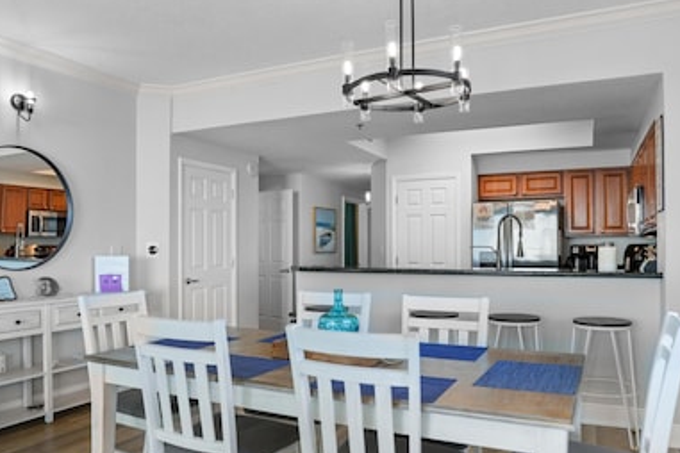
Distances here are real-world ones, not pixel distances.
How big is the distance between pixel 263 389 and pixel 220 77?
3.39 m

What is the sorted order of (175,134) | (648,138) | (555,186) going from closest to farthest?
(648,138)
(175,134)
(555,186)

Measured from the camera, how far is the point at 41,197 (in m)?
4.17

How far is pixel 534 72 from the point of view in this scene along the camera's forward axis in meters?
3.77

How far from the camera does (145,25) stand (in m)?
3.74

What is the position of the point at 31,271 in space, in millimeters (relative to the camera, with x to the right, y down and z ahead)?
(-2214, 330, 4083)

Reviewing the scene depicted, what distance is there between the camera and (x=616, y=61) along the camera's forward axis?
141 inches

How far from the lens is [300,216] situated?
8455 mm

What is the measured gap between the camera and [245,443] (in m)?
2.15

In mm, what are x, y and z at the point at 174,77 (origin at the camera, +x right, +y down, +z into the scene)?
(-1377, -1227, 4821)

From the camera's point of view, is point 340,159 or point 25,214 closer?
point 25,214

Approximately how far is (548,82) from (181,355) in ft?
9.55

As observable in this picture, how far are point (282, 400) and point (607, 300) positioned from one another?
268 centimetres

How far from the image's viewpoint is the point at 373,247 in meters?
7.12

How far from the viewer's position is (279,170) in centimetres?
791

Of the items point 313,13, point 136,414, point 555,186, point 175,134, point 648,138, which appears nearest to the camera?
point 136,414

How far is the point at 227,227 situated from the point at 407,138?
8.23 feet

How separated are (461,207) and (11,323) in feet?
15.4

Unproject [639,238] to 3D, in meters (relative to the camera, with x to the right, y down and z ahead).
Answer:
(3.41, 0.14, 6.63)

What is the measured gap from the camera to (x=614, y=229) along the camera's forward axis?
254 inches

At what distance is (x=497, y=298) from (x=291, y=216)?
4.67 meters

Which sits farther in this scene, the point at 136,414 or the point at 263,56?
the point at 263,56

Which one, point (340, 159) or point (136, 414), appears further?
point (340, 159)
